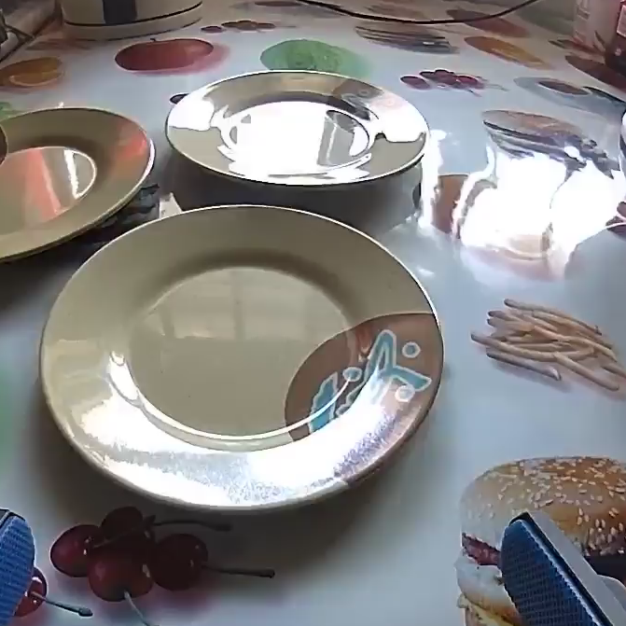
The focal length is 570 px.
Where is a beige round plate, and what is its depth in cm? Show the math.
Location: (231, 356)
Edges: (40, 358), (442, 358)
Apparent size = 442 - 40 = 402 px
True size ≈ 14.6 cm
Depth = focal length · true size / apparent size = 570 · 14.6 / 402 = 20.7 cm
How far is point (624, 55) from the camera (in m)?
0.452
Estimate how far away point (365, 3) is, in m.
0.559
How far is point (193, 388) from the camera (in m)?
0.203
